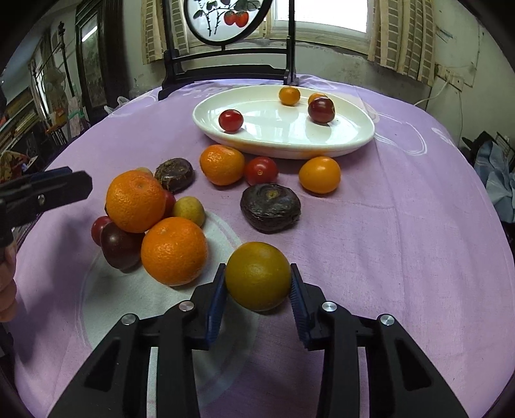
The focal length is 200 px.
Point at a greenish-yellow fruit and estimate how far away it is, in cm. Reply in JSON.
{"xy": [258, 276], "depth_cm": 9.6}
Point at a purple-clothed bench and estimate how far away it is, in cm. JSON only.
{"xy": [402, 231], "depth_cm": 14.6}
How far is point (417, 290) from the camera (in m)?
0.111
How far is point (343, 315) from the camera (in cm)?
6.9
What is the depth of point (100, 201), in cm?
18.2
